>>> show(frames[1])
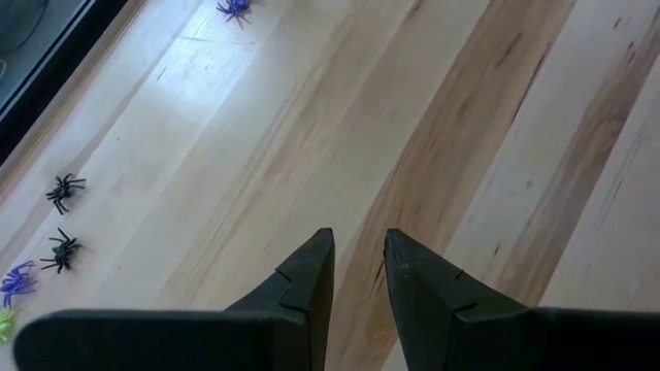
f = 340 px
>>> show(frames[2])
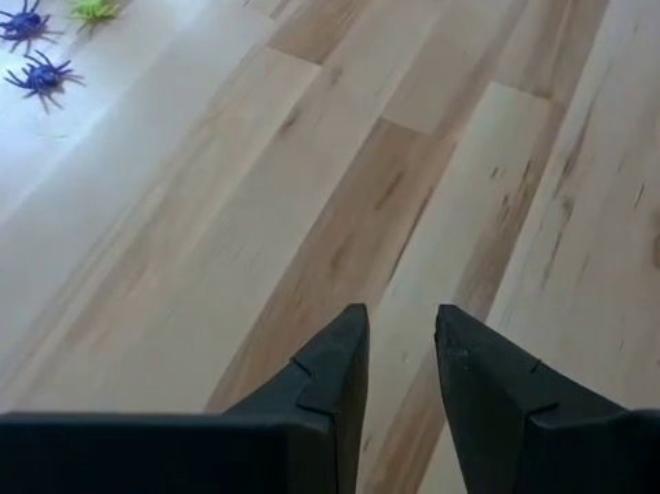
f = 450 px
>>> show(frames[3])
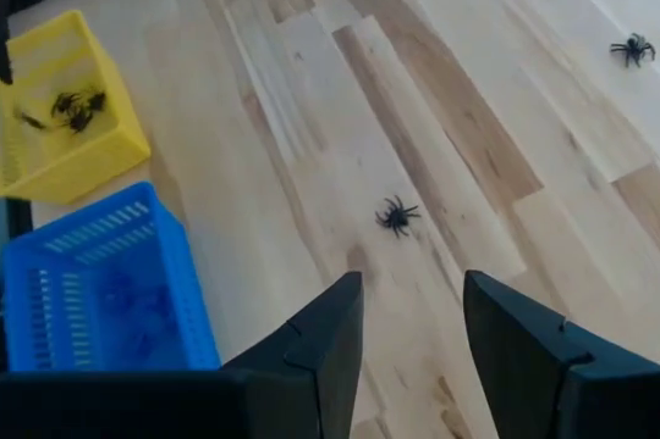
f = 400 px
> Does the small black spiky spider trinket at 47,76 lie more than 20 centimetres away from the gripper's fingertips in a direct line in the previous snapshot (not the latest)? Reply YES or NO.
YES
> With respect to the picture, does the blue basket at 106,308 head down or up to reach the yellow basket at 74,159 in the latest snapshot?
Up
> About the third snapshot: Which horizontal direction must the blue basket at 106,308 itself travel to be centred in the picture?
Right
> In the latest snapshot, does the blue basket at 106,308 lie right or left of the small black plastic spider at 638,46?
Left
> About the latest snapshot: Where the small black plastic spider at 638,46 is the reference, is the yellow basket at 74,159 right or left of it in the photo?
Left
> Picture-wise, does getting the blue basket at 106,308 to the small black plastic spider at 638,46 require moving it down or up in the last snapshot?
Up
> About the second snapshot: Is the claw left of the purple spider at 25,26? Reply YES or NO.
NO
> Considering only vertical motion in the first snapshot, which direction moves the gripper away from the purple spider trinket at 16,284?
Up
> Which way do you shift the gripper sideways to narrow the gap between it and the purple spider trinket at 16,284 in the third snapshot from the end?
Left
